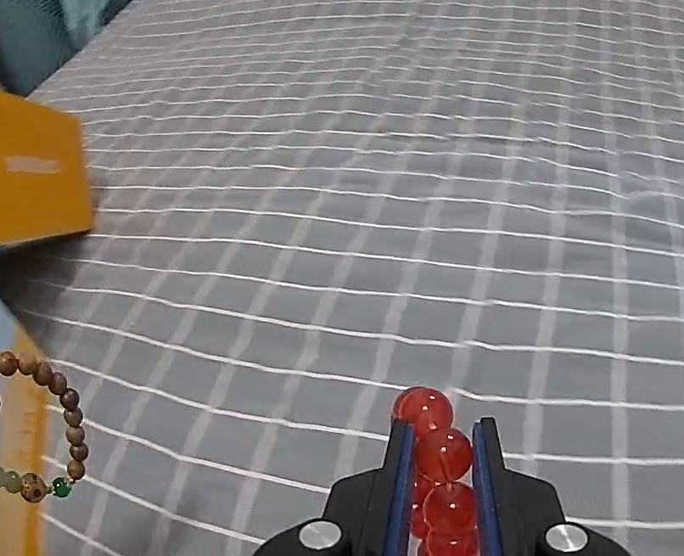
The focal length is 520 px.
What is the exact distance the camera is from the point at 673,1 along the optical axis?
64.5 cm

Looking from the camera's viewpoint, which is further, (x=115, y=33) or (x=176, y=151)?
(x=115, y=33)

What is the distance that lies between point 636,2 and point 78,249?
2.784 ft

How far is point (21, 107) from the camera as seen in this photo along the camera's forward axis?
367mm

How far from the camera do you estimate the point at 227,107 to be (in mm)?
638

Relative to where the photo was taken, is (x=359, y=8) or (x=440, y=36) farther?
(x=359, y=8)

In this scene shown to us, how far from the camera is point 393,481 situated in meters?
0.090

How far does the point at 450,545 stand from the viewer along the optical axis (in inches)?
4.34

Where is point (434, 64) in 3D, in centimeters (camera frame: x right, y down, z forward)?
(10.9, -27.2, 62.1)

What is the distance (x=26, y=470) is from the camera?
293 mm

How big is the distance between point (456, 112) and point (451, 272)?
0.804 feet

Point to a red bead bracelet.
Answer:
[440,476]

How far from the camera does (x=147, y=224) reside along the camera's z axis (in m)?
0.483

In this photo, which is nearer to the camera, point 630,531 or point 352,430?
point 630,531

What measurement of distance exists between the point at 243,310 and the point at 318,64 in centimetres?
44.1

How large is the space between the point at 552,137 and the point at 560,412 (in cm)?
31.5

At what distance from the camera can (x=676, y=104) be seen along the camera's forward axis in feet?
1.636

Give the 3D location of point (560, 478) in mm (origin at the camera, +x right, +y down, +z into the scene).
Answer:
(112, 106, 243)
